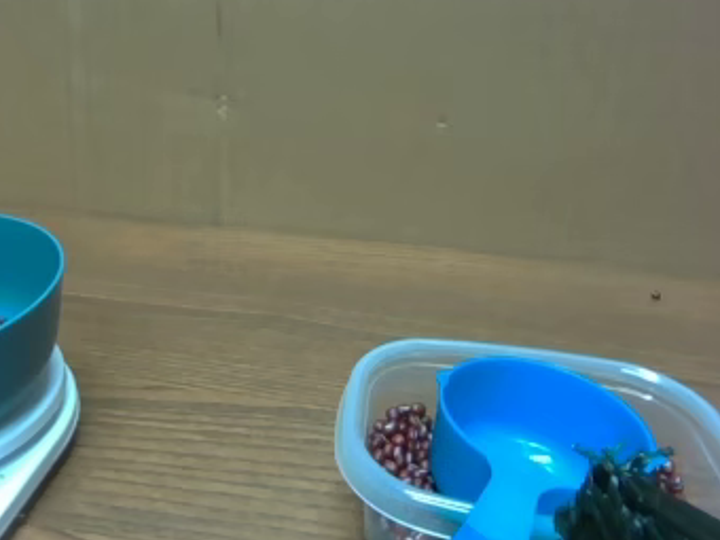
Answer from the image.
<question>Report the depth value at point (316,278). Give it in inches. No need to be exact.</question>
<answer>about 22 in</answer>
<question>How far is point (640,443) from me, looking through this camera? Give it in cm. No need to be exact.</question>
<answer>about 31 cm</answer>
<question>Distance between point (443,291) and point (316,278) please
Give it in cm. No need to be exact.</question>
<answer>about 10 cm</answer>
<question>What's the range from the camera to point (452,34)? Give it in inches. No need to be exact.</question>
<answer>about 22 in</answer>
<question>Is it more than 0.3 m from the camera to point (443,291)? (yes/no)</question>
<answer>yes</answer>
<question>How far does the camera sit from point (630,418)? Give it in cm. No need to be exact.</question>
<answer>about 32 cm</answer>
